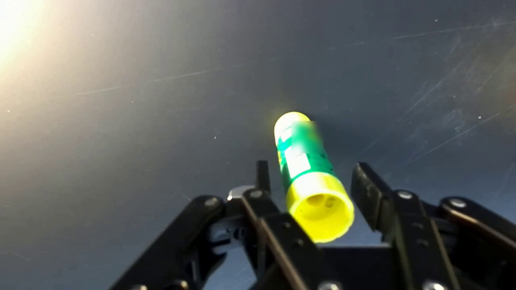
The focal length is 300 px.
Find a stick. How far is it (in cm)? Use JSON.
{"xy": [313, 183], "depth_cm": 13.8}
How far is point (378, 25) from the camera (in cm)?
20.9
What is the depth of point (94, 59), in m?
0.22
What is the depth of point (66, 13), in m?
0.21
